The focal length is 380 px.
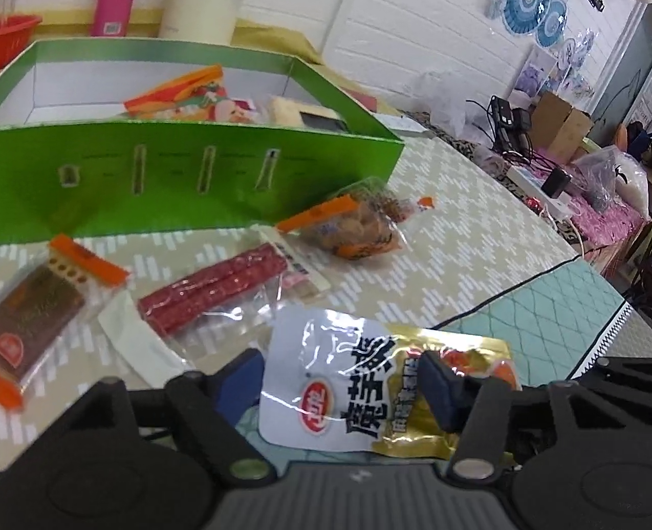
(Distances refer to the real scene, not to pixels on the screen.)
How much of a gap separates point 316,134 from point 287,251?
0.227 ft

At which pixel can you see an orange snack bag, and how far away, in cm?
[352, 227], 20.9 cm

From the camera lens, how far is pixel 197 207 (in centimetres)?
20.7

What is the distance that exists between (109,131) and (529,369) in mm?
274

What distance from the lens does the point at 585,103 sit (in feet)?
5.258

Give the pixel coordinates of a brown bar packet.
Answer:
[24, 319]

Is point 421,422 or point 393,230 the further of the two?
point 393,230

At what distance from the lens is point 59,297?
145 mm

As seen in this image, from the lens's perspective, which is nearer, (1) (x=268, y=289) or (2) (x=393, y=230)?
(1) (x=268, y=289)

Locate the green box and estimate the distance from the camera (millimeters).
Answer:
[96, 191], 168 millimeters

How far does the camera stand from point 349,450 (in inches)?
5.68

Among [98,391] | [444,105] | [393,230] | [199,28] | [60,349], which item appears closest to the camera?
[98,391]

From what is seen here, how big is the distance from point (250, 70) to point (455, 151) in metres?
0.308

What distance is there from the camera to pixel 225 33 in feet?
1.755

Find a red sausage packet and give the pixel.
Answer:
(219, 294)

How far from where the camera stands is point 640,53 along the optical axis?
155.5 centimetres

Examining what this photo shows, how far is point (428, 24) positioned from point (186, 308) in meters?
1.005

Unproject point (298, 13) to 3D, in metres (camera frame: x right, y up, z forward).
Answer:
(-0.070, 0.525, 0.673)

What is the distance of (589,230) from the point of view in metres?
0.793

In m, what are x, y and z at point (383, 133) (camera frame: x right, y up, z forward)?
(0.040, 0.094, 0.258)

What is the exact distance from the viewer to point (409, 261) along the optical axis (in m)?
0.264
